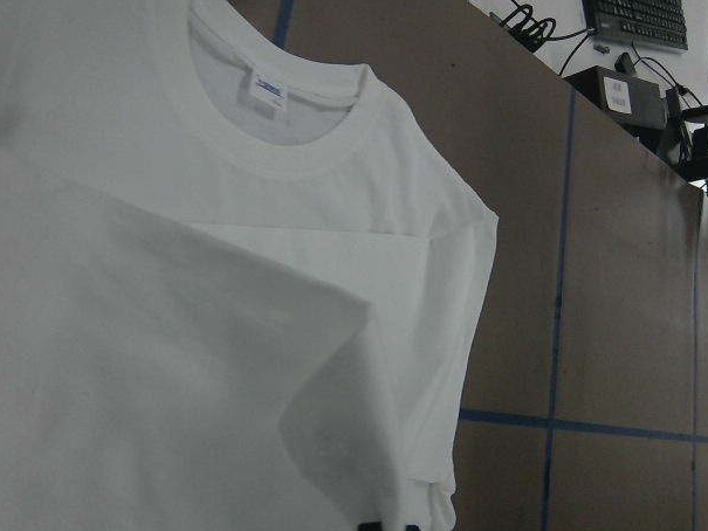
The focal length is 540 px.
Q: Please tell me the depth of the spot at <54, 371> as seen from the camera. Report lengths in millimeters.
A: Its depth is about 271 mm.
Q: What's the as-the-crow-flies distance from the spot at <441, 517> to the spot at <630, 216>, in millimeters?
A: Roughly 462 mm in a straight line.
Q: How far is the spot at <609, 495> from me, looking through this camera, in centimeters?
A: 59.8 cm from the camera.
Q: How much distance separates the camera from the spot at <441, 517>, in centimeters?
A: The camera is 42.6 cm from the spot at <441, 517>.
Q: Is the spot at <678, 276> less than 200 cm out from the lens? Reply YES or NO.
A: YES
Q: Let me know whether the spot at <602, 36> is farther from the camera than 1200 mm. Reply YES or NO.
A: NO
